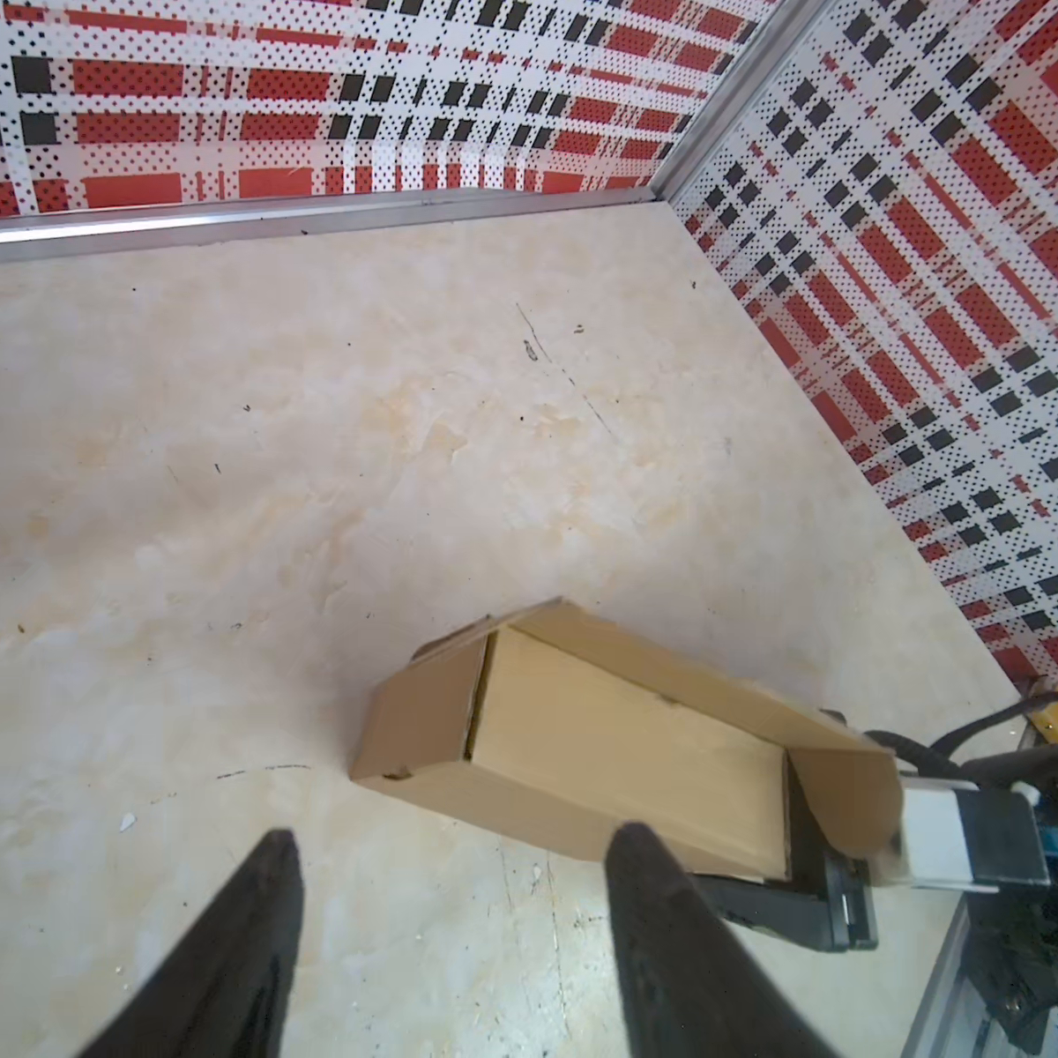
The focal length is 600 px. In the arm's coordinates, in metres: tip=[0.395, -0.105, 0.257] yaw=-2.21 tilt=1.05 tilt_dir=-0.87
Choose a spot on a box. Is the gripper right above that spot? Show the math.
Box: at (542, 729)
Spot straight below the gripper: (262, 897)
Error right in the picture ≈ 0.075 m
Error up in the picture ≈ 0.048 m
Picture right, in the arm's axes = (cos(yaw), sin(yaw)) = (cos(-2.21), sin(-2.21)) = (-0.597, -0.803)
Picture up, in the arm's axes = (-sin(yaw), cos(yaw)) = (0.803, -0.597)
Move = error right × picture right + error up × picture up = 0.075 × (-0.597, -0.803) + 0.048 × (0.803, -0.597) = (-0.006, -0.089) m
New position = tip + move = (0.395, -0.105) + (-0.006, -0.089) = (0.389, -0.194) m
Length of the move = √((-0.006)² + (-0.089)²) = 0.089 m
Lined up (within 0.02 m)? 0.089 ≥ 0.02, so no
